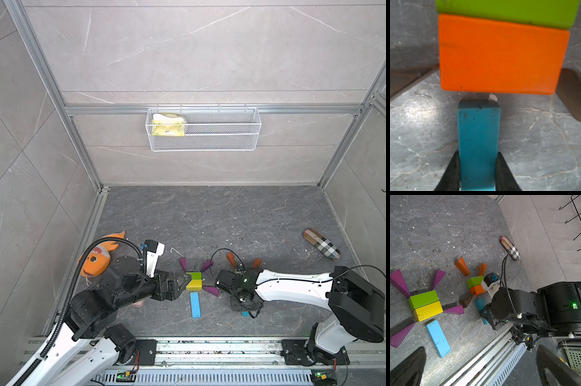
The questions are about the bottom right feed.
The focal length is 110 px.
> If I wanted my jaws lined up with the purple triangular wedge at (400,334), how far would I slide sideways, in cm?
Left 16.2 centimetres
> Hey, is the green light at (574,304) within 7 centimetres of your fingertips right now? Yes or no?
No
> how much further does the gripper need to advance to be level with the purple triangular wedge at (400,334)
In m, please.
0.101 metres
